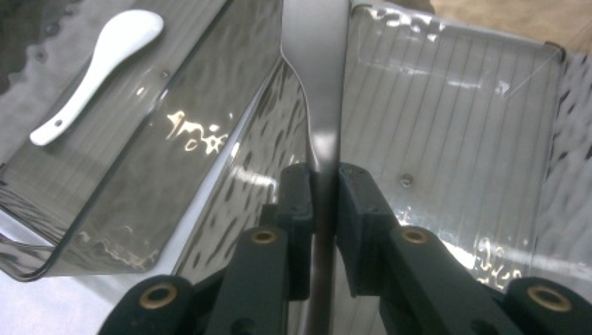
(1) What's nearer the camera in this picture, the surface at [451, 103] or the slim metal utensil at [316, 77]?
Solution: slim metal utensil at [316, 77]
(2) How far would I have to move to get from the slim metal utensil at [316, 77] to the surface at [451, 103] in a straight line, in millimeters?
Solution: 157
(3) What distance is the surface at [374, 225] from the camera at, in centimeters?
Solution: 7.0
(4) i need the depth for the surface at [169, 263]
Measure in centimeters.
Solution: 19.0
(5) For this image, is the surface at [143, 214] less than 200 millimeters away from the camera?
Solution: Yes
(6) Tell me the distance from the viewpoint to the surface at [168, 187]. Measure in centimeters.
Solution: 16.8
